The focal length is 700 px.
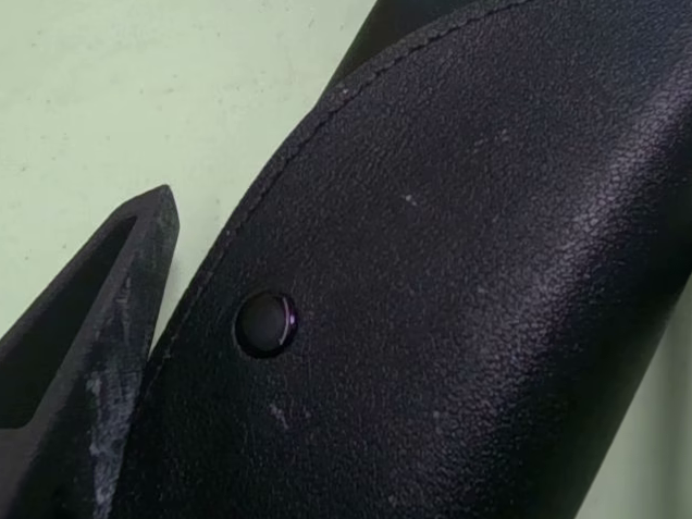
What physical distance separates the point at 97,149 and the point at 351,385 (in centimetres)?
9.1

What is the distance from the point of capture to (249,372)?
91mm

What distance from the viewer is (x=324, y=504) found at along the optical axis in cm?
8.5

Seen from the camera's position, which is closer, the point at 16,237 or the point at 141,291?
the point at 141,291

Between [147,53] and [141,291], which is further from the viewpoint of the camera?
[147,53]

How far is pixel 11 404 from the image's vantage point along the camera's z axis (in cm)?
8.2

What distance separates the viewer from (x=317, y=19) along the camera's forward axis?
0.15 metres

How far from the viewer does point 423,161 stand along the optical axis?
3.64 inches

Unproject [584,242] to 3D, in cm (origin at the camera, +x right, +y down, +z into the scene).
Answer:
(3.0, -0.2, 8.6)

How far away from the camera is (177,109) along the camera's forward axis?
151mm

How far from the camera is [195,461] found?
90mm

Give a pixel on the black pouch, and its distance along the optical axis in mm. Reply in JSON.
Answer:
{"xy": [477, 273], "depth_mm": 87}

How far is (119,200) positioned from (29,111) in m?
0.03

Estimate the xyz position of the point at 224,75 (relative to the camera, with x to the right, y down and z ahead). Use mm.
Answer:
(-26, -39, 151)

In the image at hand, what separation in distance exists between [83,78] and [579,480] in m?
0.13

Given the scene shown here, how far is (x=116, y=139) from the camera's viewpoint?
15.1cm

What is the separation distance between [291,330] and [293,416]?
0.035ft

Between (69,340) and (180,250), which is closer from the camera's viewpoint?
(69,340)
